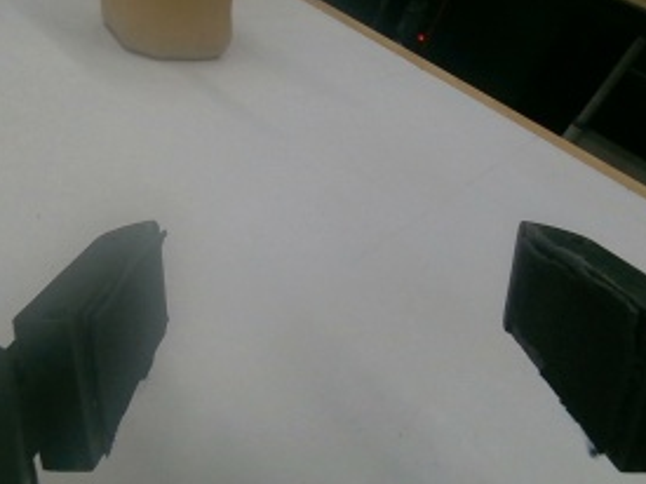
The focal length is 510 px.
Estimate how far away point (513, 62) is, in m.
1.60
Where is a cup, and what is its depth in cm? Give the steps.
Pixel: (165, 5)
Endpoints: (102, 9), (231, 9)
Span in the image = 231 − 102 = 129 px
Actual span ≈ 7.9 cm
Distance from the camera = focal length × actual span / span in the image = 510 × 7.9 / 129 = 31.2 cm
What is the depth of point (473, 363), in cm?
19.9
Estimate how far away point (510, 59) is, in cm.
160.4
